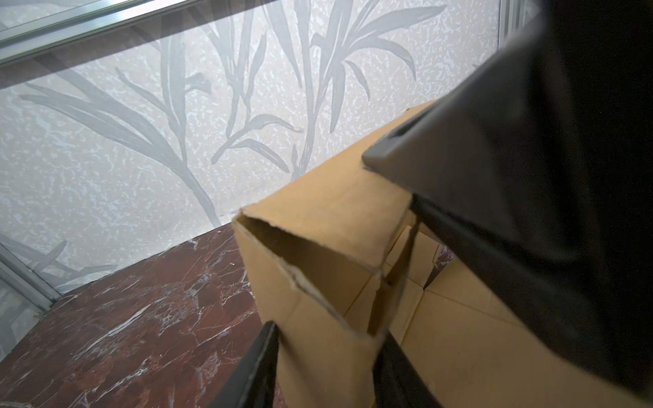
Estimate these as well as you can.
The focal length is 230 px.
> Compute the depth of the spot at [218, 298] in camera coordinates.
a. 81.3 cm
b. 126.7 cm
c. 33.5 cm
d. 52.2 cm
c
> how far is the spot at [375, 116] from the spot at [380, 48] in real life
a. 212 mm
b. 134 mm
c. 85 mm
b
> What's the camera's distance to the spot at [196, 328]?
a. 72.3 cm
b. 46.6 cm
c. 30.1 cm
c
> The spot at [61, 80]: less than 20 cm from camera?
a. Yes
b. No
b
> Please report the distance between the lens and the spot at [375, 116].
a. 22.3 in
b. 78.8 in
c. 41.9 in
a
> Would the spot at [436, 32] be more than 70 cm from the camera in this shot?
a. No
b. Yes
a
